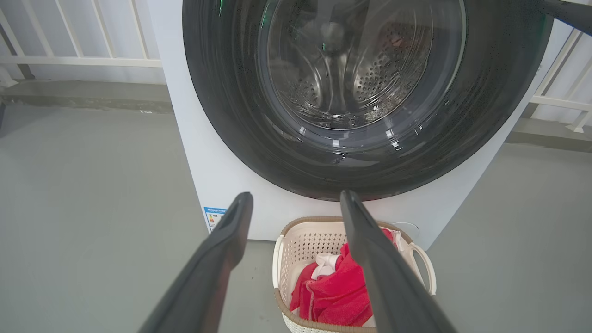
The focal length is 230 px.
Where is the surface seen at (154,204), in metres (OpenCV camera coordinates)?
(-0.423, 0.081, 0.660)

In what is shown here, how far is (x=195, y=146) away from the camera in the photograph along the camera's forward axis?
418 mm

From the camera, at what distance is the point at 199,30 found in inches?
11.02

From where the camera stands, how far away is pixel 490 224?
823 mm

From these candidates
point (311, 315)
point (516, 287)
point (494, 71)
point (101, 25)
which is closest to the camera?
point (494, 71)

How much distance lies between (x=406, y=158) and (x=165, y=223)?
2.053ft

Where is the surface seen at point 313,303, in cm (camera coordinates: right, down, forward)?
(3.5, 26.3, 46.4)

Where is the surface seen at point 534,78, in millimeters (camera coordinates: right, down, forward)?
(362, -151, 323)

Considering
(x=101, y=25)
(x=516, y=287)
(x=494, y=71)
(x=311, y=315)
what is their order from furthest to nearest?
(x=101, y=25)
(x=516, y=287)
(x=311, y=315)
(x=494, y=71)

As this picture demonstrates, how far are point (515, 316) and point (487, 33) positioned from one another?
700mm

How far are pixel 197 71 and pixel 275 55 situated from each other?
119mm

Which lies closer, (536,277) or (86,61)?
(536,277)

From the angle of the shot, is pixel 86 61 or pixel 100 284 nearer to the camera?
pixel 100 284

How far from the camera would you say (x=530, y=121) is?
4.074 feet

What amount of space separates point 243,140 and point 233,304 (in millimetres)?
358

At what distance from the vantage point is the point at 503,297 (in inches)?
23.55

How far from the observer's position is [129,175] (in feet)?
2.40

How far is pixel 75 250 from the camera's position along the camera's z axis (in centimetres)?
52.0

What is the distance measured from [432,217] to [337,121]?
1.054ft

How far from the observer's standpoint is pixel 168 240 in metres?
0.58

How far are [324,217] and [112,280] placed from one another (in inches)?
19.79

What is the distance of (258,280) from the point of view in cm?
53.8

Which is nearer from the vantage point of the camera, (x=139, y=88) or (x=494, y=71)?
(x=494, y=71)
